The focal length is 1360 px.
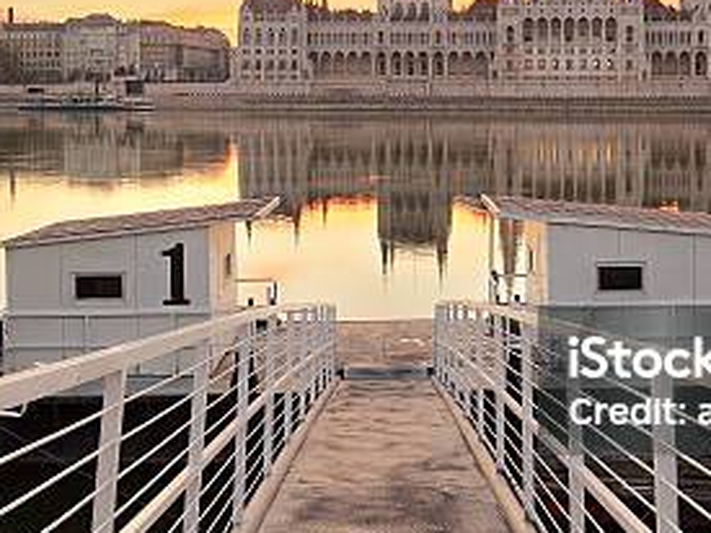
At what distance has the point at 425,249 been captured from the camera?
43569mm

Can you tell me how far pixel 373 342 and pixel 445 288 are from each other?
14.6 m

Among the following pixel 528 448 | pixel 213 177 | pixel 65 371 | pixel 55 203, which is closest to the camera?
pixel 65 371

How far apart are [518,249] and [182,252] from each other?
6.32 metres

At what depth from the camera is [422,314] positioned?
31757 millimetres

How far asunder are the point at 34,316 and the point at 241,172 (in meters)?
62.1

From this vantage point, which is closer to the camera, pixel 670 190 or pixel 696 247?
pixel 696 247

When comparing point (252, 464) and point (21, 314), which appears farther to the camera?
point (21, 314)

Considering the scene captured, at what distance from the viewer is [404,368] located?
59.0 feet

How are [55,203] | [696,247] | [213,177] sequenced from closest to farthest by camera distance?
[696,247]
[55,203]
[213,177]

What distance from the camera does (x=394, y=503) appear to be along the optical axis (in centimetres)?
722

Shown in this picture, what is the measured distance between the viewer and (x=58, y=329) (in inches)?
643

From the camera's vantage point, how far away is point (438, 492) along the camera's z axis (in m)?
7.49

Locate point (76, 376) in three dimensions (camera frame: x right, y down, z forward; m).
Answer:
(-0.72, 0.28, 3.53)

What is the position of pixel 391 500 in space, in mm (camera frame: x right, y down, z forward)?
(194, 1241, 7294)

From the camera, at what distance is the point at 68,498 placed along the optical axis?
15283mm

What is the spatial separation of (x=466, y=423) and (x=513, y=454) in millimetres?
1440

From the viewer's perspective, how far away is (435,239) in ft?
153

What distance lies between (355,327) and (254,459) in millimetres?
13539

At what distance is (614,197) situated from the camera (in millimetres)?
62128

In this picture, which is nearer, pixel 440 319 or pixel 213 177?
pixel 440 319

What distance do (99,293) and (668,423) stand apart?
13.1 m

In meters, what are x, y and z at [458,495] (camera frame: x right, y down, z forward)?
(0.56, 1.24, 7.44)
